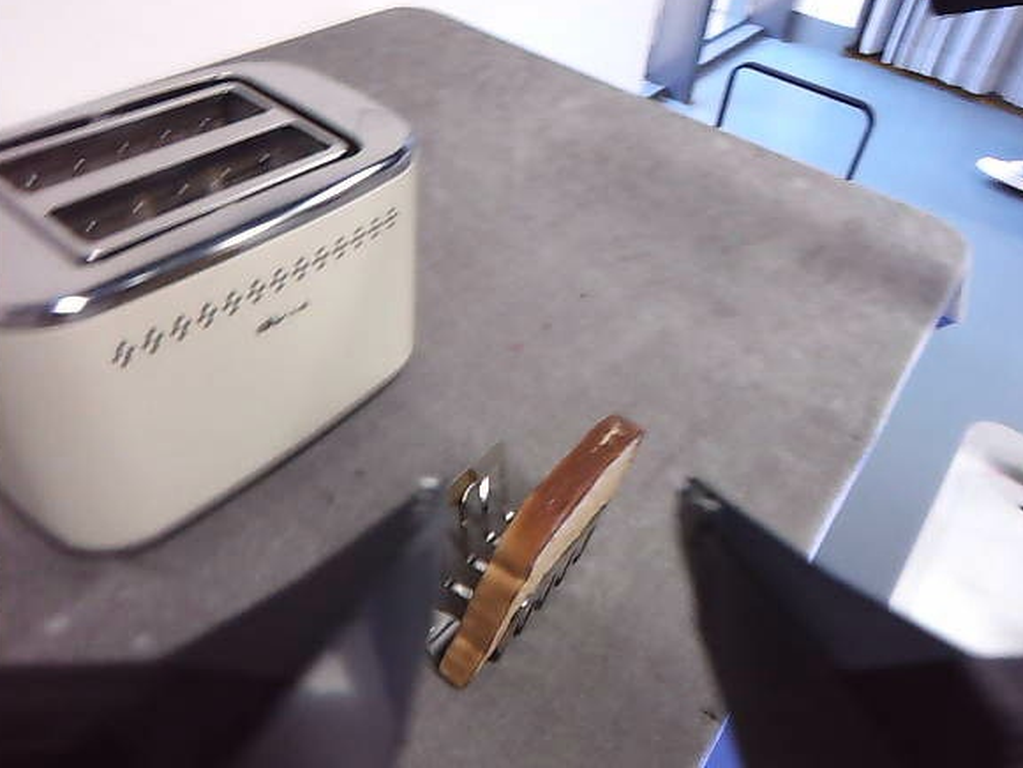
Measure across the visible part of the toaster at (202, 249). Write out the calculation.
Actual size ≈ 26.0 cm
Edges: (201, 68), (205, 511)
Apparent size = sqrt((205 - 201)^2 + (511 - 68)^2) = 443 px
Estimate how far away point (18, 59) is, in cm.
72.2
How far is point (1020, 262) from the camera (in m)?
2.510
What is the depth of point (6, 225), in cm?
35.2
